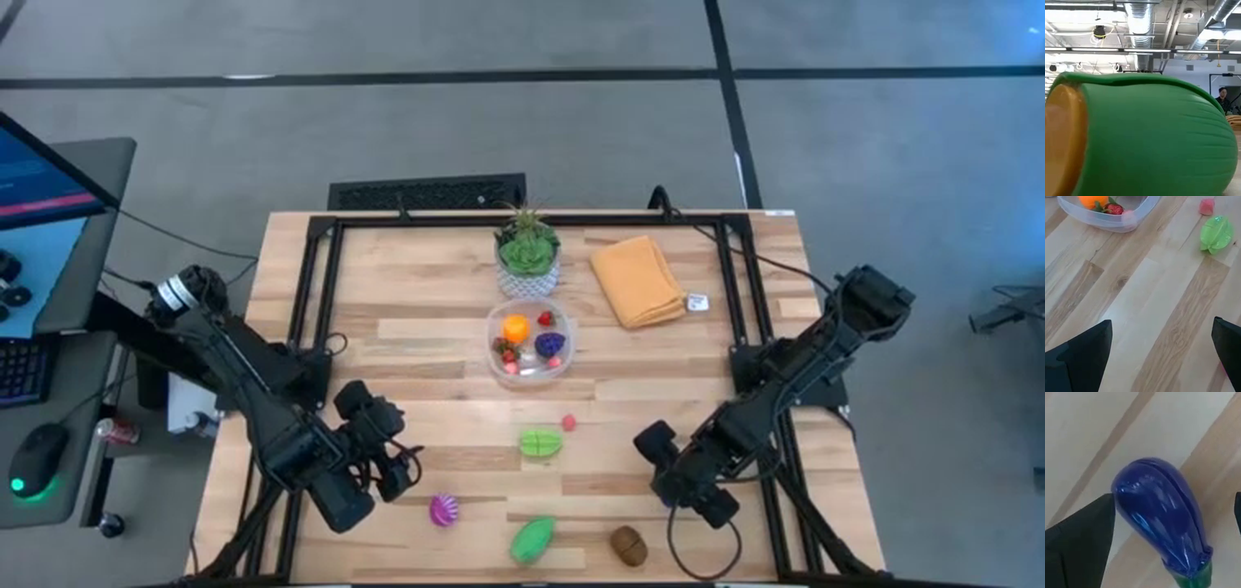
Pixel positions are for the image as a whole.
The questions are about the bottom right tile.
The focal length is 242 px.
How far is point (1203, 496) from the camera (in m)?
0.135
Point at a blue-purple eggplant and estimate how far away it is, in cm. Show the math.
Position in the image: (1159, 514)
Edges: (1126, 465), (1211, 568)
Size in pixels = sqrt((1211 - 1126)^2 + (568 - 465)^2) = 134 px
True size: about 6.5 cm
Depth = focal length * true size / size in pixels = 242 * 6.5 / 134 = 11.7 cm
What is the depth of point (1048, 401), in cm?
14.4
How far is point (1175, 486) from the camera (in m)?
0.113
